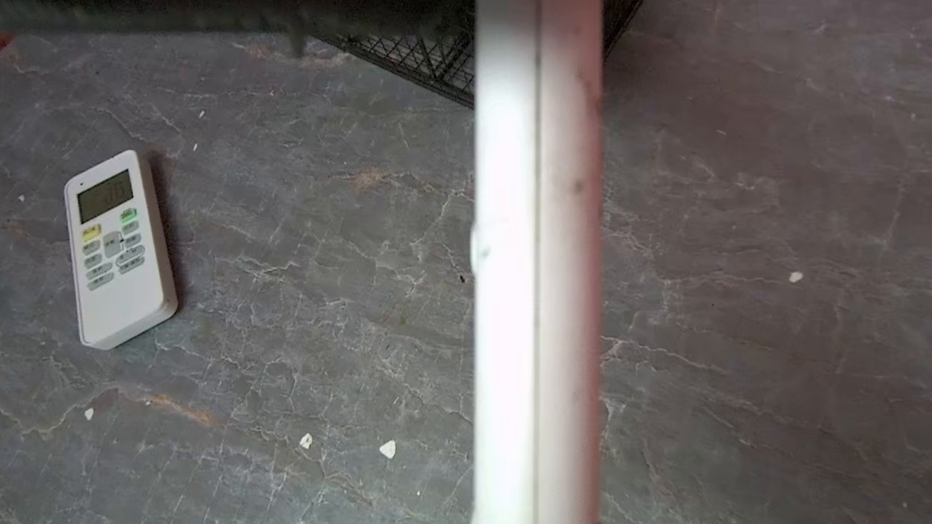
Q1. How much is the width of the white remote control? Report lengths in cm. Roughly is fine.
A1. To fit around the white remote control, the fingers should spread 6 centimeters.

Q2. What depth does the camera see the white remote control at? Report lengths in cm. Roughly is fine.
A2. The distance from the camera to the white remote control is 30 centimeters.

